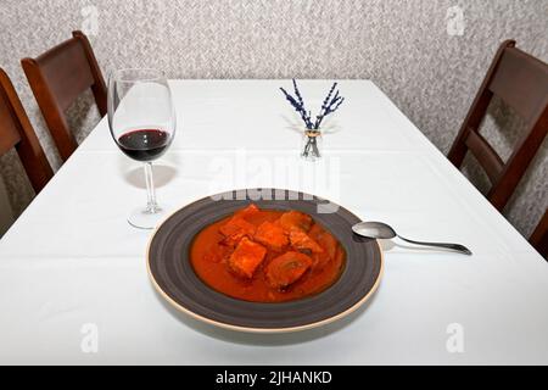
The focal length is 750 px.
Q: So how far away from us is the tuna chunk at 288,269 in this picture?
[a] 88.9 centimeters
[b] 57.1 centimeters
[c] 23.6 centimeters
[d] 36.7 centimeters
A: a
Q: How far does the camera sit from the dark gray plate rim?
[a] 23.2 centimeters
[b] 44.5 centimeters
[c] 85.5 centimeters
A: c
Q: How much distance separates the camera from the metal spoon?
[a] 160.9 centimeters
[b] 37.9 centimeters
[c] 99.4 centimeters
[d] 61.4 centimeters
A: c
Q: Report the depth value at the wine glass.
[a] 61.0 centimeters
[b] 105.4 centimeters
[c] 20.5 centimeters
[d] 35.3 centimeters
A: b
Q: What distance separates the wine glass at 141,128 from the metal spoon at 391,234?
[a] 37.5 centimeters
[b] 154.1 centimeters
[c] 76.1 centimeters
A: a
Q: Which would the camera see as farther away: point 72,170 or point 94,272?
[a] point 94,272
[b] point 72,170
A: b
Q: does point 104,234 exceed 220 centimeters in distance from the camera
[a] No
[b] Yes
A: a
